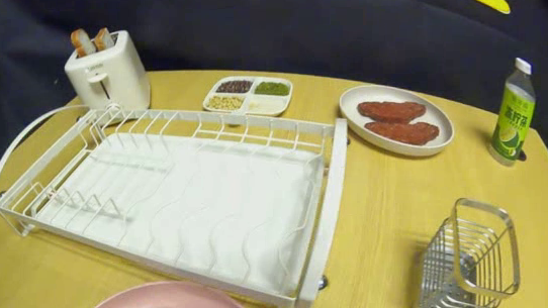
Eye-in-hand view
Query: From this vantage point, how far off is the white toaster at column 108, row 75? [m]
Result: 0.513 meters
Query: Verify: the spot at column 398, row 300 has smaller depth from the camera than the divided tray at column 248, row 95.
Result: Yes
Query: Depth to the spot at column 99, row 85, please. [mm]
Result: 515 millimeters
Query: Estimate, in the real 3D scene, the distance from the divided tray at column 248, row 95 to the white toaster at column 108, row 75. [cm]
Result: 25.3 centimeters
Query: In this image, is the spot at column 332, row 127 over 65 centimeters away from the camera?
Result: No
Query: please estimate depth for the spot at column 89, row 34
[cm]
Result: 78.6 centimeters
